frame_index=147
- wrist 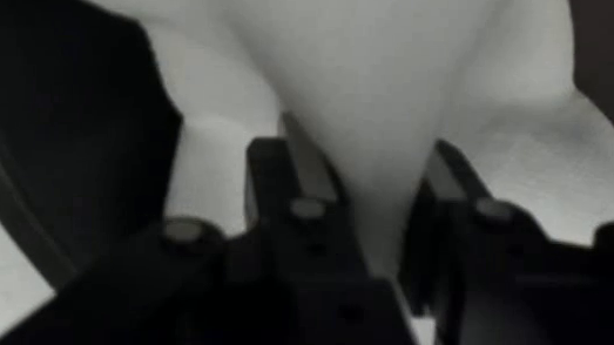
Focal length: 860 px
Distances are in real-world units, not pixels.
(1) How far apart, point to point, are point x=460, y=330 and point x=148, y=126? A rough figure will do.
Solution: 91 millimeters.
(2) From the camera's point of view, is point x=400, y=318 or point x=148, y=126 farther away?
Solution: Point x=148, y=126.
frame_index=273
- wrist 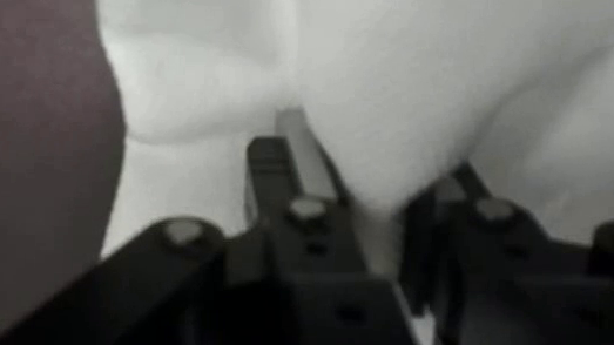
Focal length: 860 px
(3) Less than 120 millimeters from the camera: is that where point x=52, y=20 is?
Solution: Nope.
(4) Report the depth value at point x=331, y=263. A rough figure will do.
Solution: 118 millimeters.
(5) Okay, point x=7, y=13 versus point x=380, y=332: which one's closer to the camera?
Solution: Point x=380, y=332.
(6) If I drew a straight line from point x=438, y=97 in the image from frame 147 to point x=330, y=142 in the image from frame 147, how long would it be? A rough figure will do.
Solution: 20 millimeters.
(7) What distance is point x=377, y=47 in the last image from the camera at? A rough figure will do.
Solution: 150 millimeters.
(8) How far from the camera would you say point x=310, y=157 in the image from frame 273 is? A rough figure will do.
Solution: 152 millimeters.
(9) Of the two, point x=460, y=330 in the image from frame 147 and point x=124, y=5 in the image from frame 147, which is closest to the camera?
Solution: Point x=460, y=330 in the image from frame 147.
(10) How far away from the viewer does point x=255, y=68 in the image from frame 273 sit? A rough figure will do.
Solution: 161 millimeters.
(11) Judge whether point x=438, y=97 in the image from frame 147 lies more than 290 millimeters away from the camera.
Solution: Nope.
